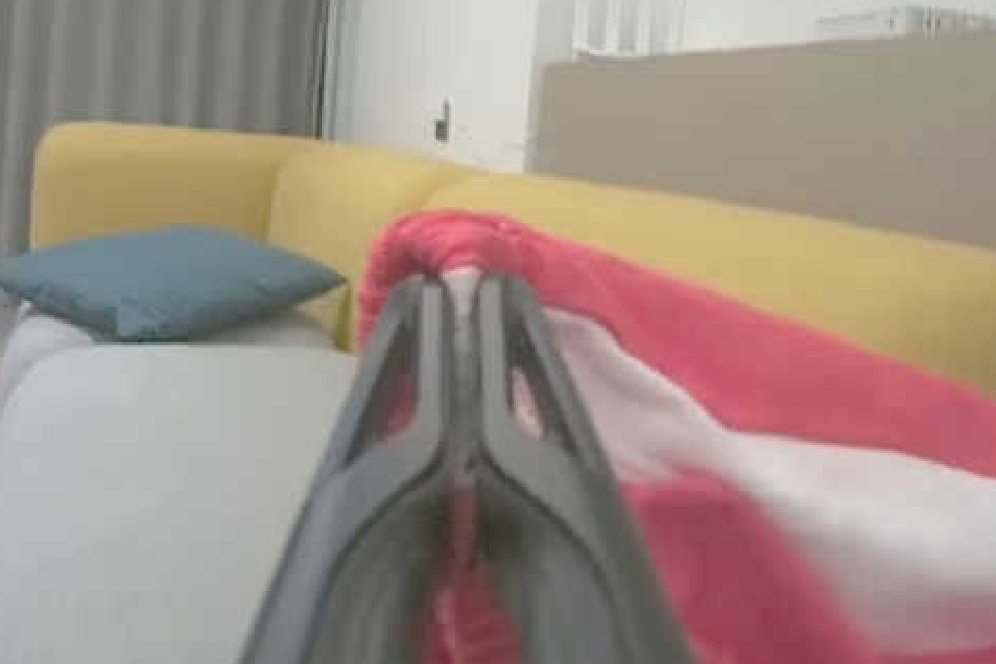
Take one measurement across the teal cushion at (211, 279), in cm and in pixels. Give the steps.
Real span ≈ 51.1 cm
Endpoints: (29, 303), (319, 265)
Span in pixels = √((319 - 29)² + (303 - 265)²) = 292 px
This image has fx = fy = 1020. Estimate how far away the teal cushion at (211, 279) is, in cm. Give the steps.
Depth = focal length × real span / span in pixels = 1020 × 51.1 / 292 = 178.5 cm
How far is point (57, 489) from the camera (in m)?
0.99
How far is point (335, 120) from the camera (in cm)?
362.9
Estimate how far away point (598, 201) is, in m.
1.28
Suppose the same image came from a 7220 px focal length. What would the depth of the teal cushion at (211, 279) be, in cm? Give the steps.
Depth = focal length × real span / span in pixels = 7220 × 51.1 / 292 = 1263.5 cm
